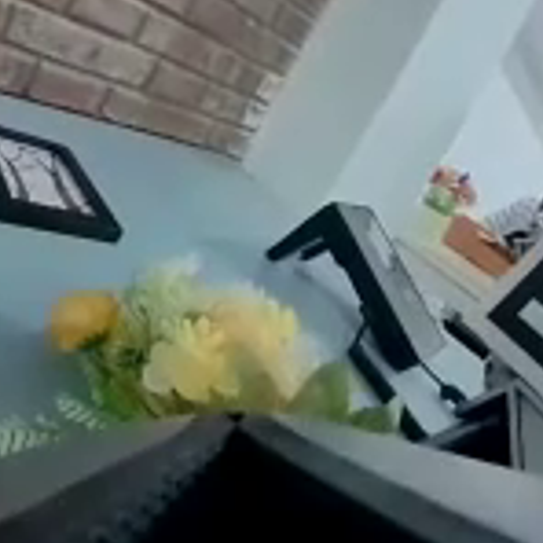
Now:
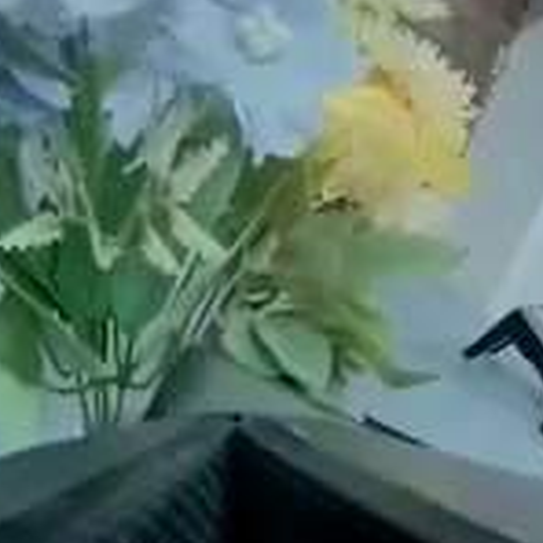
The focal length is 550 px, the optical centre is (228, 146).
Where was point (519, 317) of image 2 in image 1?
[334, 214]
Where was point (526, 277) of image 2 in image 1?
[356, 183]
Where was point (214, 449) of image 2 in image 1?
on the gripper
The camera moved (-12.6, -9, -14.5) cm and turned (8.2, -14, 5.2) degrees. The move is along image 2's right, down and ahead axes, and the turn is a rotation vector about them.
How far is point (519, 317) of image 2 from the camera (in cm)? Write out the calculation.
In image 1: (334, 214)
Lens distortion: too large to triangulate
Depth ≈ 66.0 cm
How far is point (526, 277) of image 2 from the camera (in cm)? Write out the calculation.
In image 1: (356, 183)
Lens distortion: too large to triangulate
Depth ≈ 102.5 cm
